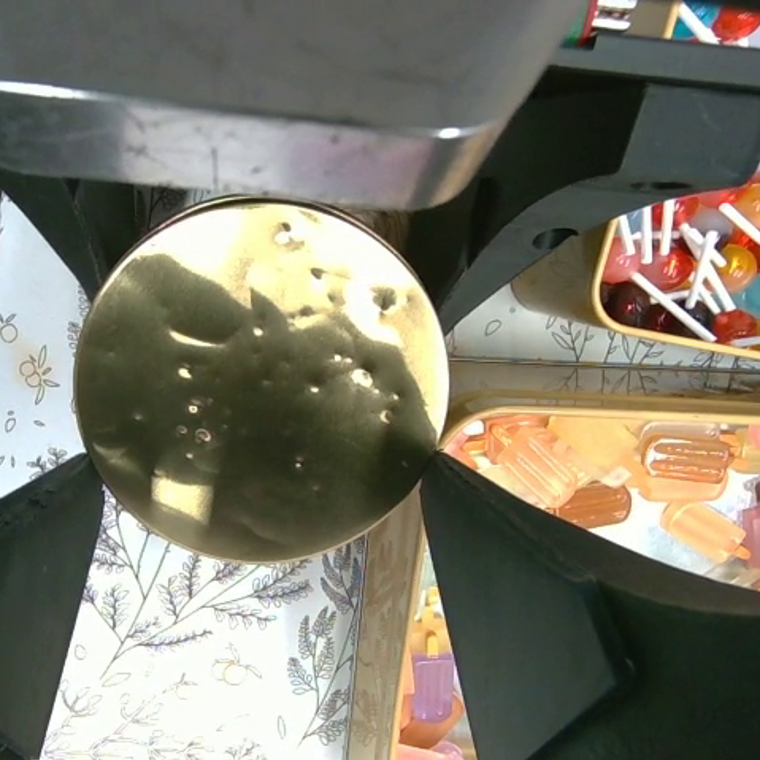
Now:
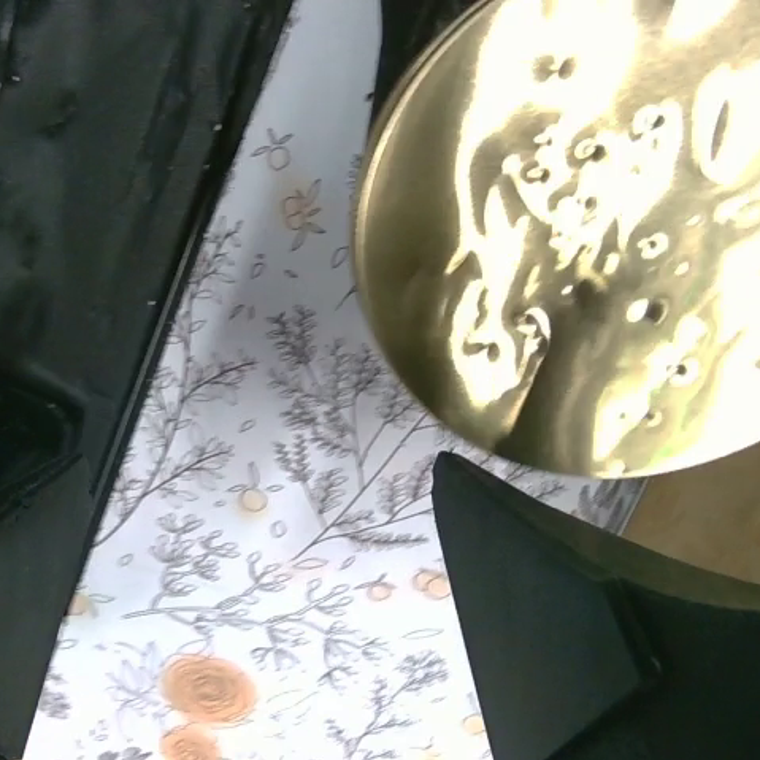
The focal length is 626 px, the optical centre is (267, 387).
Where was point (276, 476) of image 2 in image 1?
hidden
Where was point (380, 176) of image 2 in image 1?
moved
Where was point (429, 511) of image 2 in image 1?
[206, 605]
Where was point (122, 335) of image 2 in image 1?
out of view
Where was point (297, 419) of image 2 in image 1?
hidden
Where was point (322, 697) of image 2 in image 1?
out of view
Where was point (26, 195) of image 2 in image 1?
out of view
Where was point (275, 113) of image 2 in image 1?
out of view
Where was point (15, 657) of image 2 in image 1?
on the gripper
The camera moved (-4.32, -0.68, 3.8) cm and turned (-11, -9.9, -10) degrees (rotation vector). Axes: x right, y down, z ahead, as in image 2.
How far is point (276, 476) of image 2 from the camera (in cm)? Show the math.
Same point in image 1: hidden, so can't triangulate
Depth ≈ 20.4 cm
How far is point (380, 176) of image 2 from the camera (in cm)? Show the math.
Same point in image 1: it moved, so can't triangulate
Depth ≈ 9.7 cm
